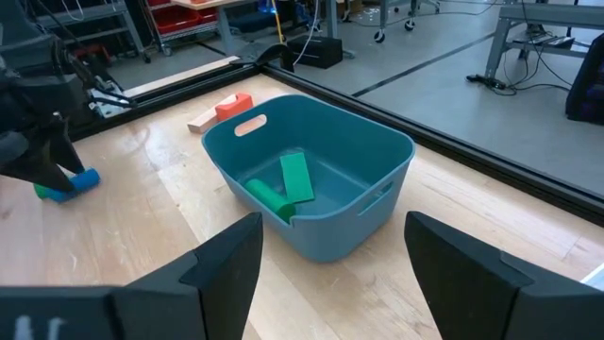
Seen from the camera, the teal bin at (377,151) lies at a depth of 0.320m.
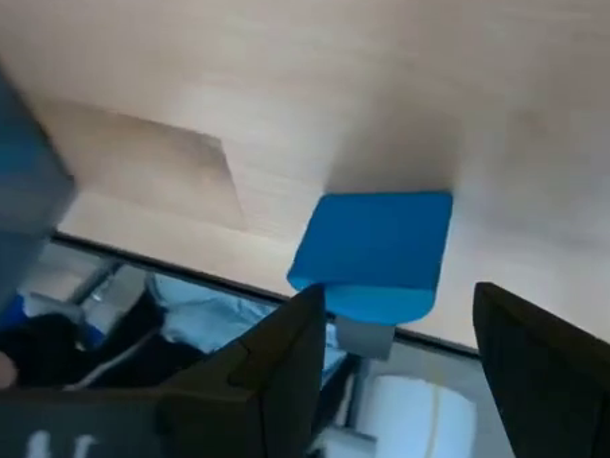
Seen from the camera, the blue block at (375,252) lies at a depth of 0.104m.
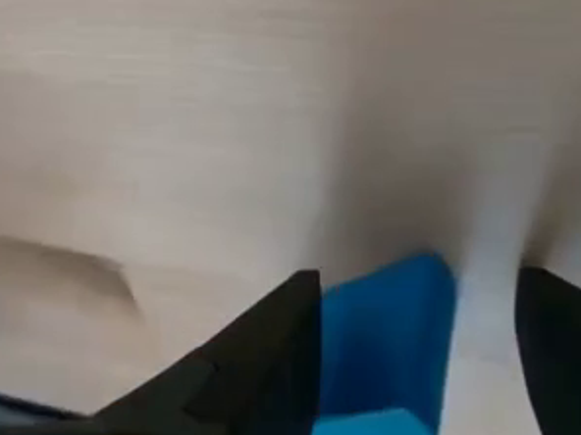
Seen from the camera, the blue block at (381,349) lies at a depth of 0.104m.
